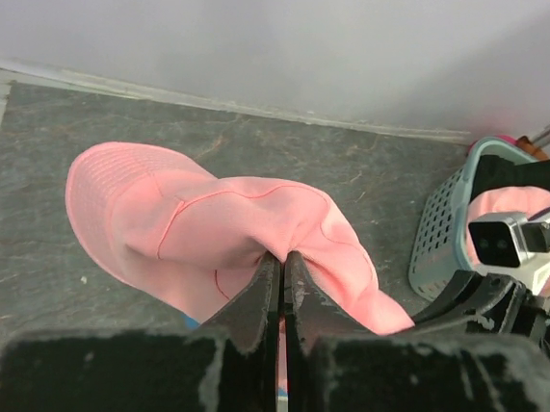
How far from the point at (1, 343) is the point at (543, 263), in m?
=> It comes to 0.600m.
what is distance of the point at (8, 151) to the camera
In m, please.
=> Roughly 0.578m from the viewpoint.
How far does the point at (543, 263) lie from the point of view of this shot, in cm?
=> The camera is 27.9cm from the point at (543, 263).
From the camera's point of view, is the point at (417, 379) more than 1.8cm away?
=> yes
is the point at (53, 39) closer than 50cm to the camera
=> no
